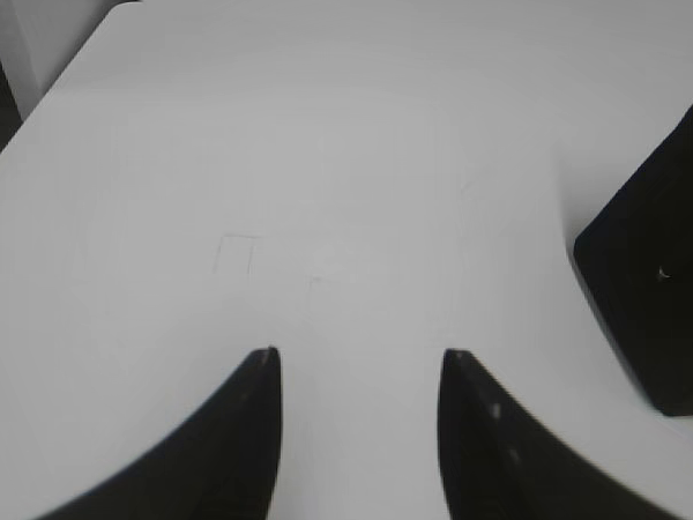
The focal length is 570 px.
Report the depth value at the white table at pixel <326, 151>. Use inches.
17.5 inches
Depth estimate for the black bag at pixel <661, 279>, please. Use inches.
12.2 inches
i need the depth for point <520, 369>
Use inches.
12.9 inches
